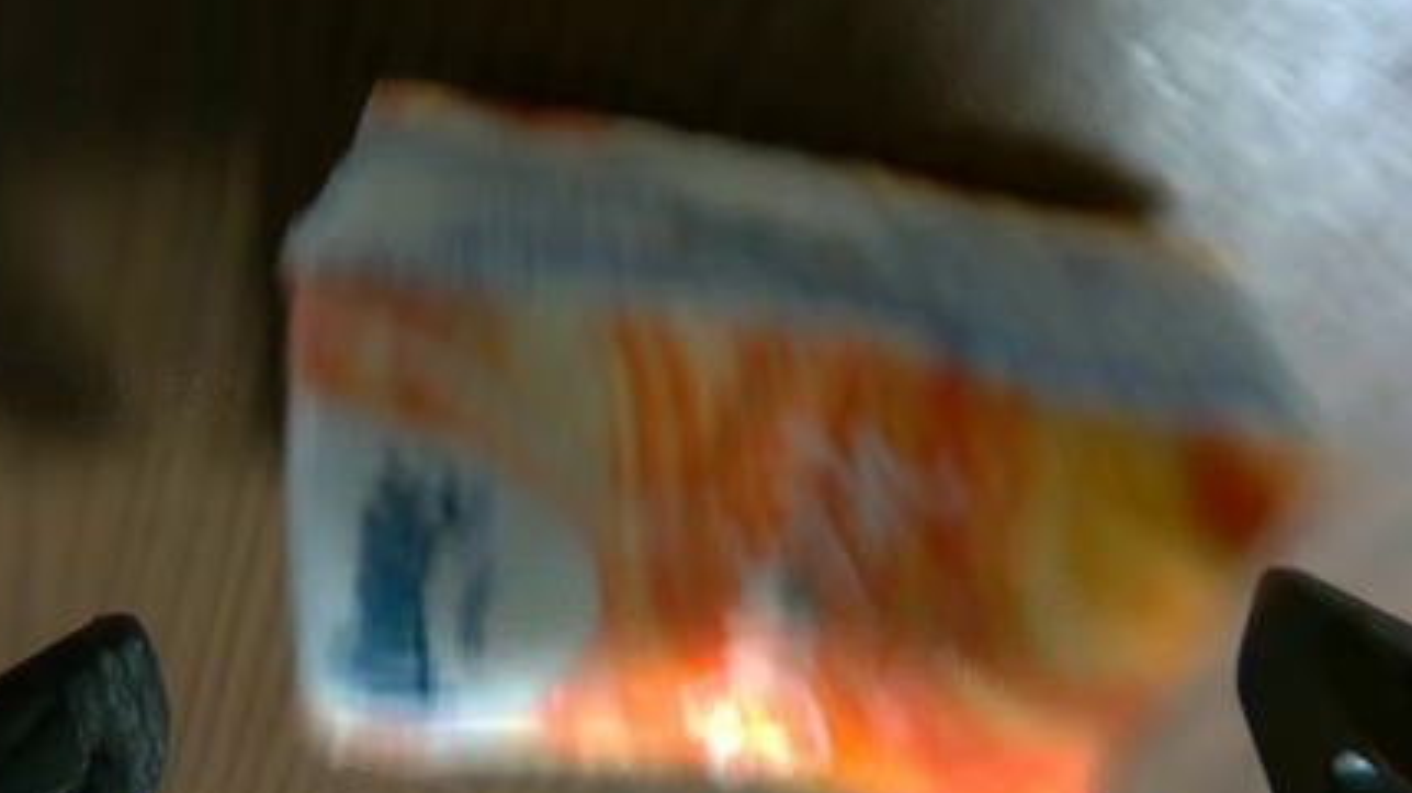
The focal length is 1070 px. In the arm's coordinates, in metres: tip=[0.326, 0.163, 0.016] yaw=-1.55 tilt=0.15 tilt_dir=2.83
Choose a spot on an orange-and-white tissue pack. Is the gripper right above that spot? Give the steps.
Orange-and-white tissue pack: pixel (801, 452)
Going straight down, the gripper lands at: (690, 486)
Error right in the picture: about 0.010 m
Error up in the picture: about 0.027 m
Picture right, in the arm's axes = (cos(yaw), sin(yaw)) = (cos(-1.55), sin(-1.55)) = (0.021, -1.000)
Picture up, in the arm's axes = (-sin(yaw), cos(yaw)) = (1.000, 0.021)
Move = error right * picture right + error up * picture up = 0.010 * (0.021, -1.000) + 0.027 * (1.000, 0.021) = (0.027, -0.009) m
Goal = tip + move = (0.326, 0.163) + (0.027, -0.009) = (0.353, 0.154) m
Length of the move = sqrt(0.027^2 + (-0.009)^2) = 0.028 m
Lined up (within 0.02 m)? 0.028 >= 0.02, so no
